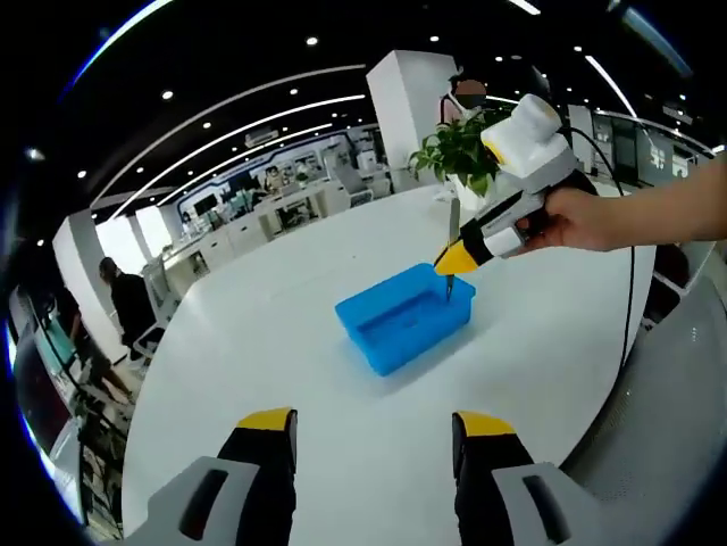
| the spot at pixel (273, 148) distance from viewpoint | 412.3 centimeters |
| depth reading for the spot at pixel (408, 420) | 23.6 centimeters |
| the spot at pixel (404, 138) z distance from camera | 262.1 centimeters |
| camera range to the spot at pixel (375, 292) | 37.0 centimeters |
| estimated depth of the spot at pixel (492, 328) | 30.9 centimeters |
